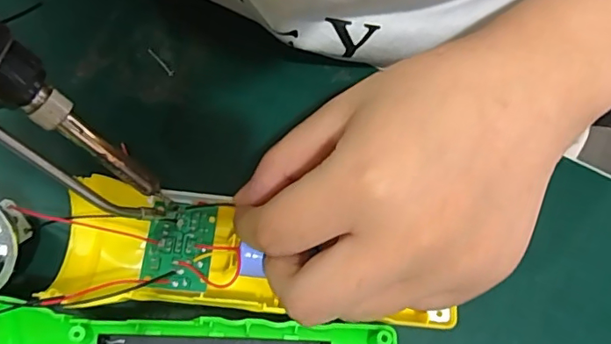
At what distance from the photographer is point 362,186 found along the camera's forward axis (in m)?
0.148

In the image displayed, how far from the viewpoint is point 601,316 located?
22.8 cm

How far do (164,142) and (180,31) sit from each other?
0.208 ft

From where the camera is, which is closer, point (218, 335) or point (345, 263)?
point (345, 263)

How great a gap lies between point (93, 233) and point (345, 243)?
0.425 feet

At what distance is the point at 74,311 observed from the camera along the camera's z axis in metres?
0.199

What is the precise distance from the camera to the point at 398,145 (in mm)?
150

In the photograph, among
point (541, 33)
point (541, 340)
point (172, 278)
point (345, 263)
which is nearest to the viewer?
point (345, 263)

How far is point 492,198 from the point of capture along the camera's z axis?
6.29 inches

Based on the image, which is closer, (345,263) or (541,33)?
(345,263)

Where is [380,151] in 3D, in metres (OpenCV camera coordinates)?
(0.021, -0.006, 0.150)

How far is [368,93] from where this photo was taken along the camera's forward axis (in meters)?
0.173

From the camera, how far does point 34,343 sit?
21.0cm

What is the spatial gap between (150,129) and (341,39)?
0.100 metres

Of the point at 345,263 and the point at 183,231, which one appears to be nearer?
the point at 345,263

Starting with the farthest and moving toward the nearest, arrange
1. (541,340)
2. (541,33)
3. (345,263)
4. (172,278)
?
(541,340) → (172,278) → (541,33) → (345,263)

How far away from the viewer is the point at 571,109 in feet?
0.569

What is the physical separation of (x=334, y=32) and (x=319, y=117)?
0.187ft

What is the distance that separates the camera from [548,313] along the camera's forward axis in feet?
0.745

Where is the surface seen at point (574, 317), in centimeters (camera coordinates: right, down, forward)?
(11.7, 6.3, 22.8)

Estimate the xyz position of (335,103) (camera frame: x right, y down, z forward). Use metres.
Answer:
(0.011, -0.024, 0.186)

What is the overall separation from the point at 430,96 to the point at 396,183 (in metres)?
0.032

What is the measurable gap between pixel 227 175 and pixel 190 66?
0.063 meters
